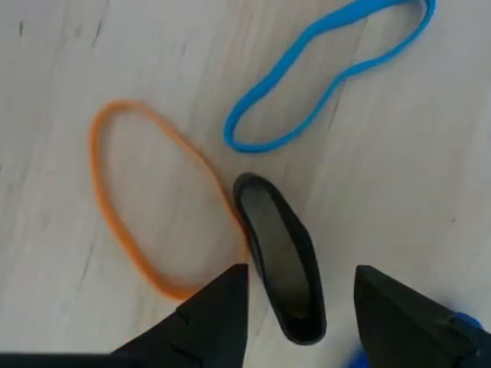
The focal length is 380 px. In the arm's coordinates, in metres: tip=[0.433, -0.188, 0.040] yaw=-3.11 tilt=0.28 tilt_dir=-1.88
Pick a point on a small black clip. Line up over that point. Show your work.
Small black clip: at (278, 264)
Where the gripper would land: (286, 264)
Error right in the picture ≈ -0.002 m
Error up in the picture ≈ 0.000 m
Picture right, in the arm's axes = (cos(yaw), sin(yaw)) = (cos(-3.11), sin(-3.11)) = (-1.000, -0.032)
Picture up, in the arm's axes = (-sin(yaw), cos(yaw)) = (0.032, -1.000)
Move = error right * picture right + error up * picture up = -0.002 * (-1.000, -0.032) + 0.000 * (0.032, -1.000) = (0.002, 0.000) m
New position = tip + move = (0.433, -0.188) + (0.002, 0.000) = (0.435, -0.188) m
Length of the move = sqrt(0.002^2 + 0.000^2) = 0.002 m
Already lined up (within 0.02 m)? 0.002 < 0.02, so yes
